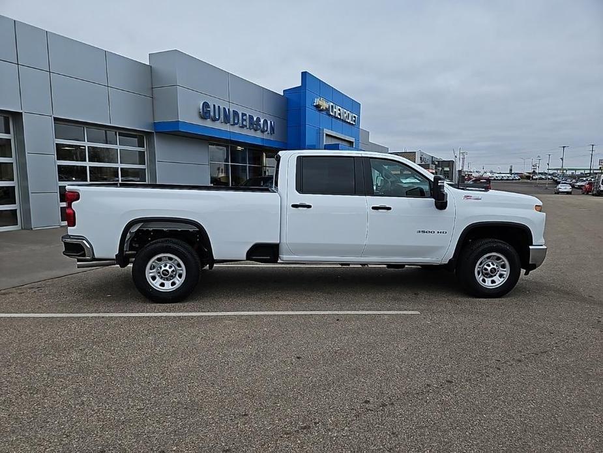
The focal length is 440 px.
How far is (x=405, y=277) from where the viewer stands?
7559mm

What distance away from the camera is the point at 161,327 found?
4930mm

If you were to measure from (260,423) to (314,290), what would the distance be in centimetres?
356

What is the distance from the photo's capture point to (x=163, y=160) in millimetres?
16891

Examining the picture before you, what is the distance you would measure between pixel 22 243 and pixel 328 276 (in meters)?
7.55

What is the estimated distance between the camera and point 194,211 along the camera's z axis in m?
5.70

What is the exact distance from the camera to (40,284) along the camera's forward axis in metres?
6.89

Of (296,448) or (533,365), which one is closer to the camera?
(296,448)

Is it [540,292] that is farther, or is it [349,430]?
[540,292]

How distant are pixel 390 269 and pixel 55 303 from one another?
214 inches

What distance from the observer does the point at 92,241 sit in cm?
562

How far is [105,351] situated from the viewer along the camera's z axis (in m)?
4.26

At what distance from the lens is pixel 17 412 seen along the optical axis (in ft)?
10.4

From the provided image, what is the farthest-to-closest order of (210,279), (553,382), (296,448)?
(210,279)
(553,382)
(296,448)

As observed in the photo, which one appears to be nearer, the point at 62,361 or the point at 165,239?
the point at 62,361

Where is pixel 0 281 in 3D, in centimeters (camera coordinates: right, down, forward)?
(-475, 87, 698)

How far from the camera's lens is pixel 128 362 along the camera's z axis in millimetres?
4016

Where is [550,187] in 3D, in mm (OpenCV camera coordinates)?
(39433, -6142, 70062)

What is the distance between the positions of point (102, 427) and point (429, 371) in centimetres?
264

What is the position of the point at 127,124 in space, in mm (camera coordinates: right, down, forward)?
(-5996, -3515, 15242)

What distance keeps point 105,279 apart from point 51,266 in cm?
160

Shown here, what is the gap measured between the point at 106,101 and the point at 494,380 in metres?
14.4

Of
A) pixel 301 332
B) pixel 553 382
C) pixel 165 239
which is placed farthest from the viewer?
pixel 165 239
